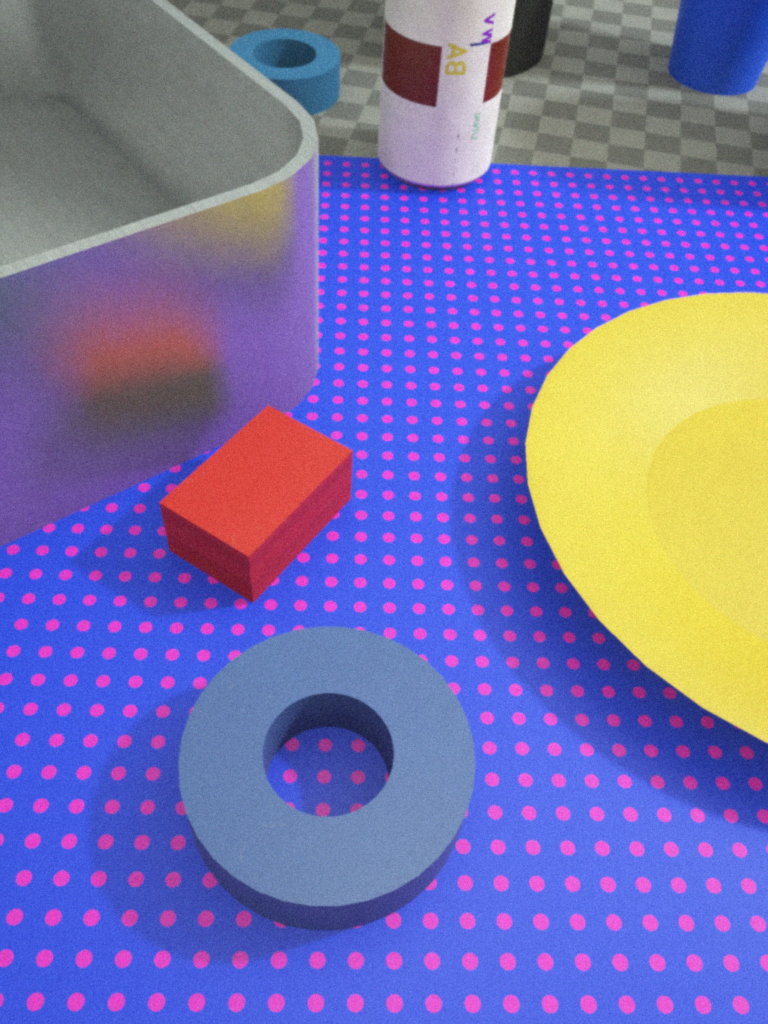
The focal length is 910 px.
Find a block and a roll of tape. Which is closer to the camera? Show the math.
Block: pixel (258, 502), depth ~ 26.6 cm
Roll of tape: pixel (302, 848), depth ~ 20.7 cm
Compare the depths: 20.7 < 26.6
Closer: roll of tape
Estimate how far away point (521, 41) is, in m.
0.483
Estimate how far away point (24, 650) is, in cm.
25.7
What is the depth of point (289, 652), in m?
0.239
